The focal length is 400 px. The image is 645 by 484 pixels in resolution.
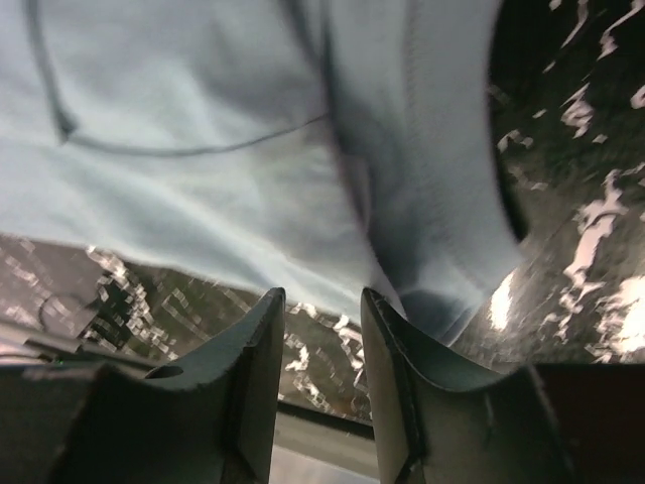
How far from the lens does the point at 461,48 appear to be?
0.336 ft

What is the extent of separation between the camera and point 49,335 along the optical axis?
527mm

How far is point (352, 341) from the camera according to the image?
240 mm

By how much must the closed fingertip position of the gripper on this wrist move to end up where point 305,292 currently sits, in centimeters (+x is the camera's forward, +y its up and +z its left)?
(3.8, -0.3, 0.8)

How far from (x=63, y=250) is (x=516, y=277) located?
0.310m

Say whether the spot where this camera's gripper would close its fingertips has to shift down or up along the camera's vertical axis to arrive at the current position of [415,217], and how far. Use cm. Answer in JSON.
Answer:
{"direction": "up", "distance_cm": 3.0}

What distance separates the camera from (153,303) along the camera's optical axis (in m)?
0.309

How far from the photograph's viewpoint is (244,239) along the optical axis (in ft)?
0.567

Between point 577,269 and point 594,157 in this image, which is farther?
point 577,269

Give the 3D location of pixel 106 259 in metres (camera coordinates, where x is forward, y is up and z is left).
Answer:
(0.282, -0.010, 0.159)

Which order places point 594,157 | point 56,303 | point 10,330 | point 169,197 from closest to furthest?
point 594,157
point 169,197
point 56,303
point 10,330

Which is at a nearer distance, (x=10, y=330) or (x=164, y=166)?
(x=164, y=166)

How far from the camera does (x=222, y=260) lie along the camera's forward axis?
7.69 inches

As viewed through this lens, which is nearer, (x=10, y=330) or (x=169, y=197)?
(x=169, y=197)

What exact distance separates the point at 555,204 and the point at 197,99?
0.121 m

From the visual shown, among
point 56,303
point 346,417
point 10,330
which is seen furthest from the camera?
point 10,330

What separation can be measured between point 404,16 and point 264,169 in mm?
67

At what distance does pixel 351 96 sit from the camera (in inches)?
4.79

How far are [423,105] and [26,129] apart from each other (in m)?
0.162

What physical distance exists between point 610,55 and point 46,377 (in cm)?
12.4

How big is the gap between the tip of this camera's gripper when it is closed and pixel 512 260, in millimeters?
74

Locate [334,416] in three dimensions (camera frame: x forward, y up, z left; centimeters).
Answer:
(35.7, -15.5, -0.7)

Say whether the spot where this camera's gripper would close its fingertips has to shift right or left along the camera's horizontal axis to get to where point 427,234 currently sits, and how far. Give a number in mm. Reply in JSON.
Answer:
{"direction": "right", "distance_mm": 40}

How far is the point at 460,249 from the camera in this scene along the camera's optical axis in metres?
0.150

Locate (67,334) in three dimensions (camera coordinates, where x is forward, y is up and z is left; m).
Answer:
(0.487, -0.110, 0.324)

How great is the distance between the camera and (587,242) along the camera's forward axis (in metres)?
0.133

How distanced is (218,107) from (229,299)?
15.6 centimetres
